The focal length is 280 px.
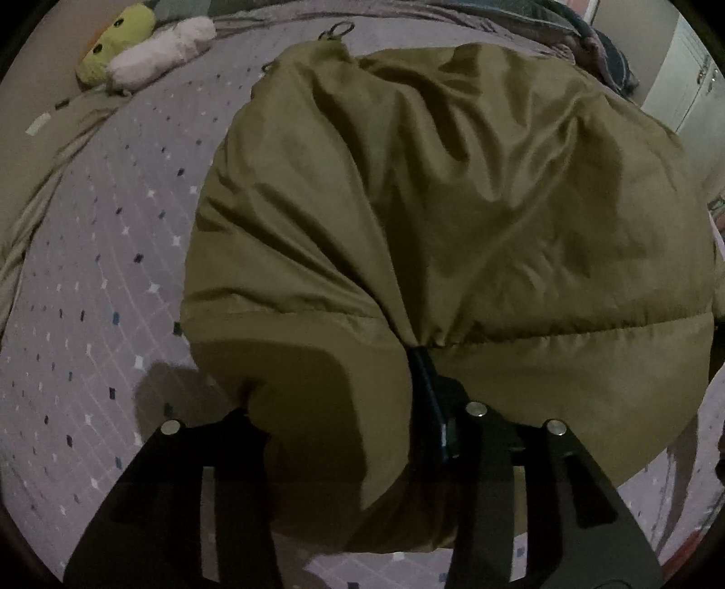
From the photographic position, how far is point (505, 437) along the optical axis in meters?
0.062

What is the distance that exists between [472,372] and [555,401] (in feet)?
0.171

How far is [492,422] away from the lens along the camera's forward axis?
6.8cm

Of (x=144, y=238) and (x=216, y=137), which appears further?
(x=216, y=137)

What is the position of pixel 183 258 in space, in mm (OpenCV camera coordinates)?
(-120, -21, 156)

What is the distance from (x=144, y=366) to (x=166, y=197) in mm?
139

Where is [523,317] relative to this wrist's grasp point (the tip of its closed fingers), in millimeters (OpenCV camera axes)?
(83, -21, -3)

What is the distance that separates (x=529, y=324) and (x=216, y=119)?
13.70 inches

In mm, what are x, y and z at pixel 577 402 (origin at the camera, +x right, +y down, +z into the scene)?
(116, 60, 109)

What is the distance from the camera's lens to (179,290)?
0.147m

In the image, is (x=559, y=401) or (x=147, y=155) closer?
(x=559, y=401)

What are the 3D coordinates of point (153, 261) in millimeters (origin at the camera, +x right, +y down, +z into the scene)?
(-146, -20, 153)

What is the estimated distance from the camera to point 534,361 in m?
0.122

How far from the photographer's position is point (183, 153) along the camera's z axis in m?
0.208

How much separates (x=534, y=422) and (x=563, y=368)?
3.4 centimetres

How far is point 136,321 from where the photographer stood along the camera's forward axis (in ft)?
0.441

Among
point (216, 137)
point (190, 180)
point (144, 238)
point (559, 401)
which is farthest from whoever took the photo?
point (216, 137)

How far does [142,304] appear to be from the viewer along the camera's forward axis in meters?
0.139

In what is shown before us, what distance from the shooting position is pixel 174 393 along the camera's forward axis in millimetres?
122

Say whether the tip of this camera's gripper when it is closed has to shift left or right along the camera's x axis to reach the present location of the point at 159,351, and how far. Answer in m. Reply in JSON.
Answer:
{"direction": "left", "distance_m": 0.120}

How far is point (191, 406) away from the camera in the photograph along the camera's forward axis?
12.2 centimetres

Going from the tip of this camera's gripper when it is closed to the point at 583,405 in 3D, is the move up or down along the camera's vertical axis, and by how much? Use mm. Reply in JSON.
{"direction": "down", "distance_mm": 28}

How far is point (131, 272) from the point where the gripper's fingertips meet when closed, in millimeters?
174

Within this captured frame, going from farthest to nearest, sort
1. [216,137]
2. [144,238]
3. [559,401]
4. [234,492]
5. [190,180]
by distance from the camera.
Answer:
[216,137], [190,180], [144,238], [559,401], [234,492]

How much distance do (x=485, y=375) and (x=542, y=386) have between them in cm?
3.4

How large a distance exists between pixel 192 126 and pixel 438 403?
1.144 ft
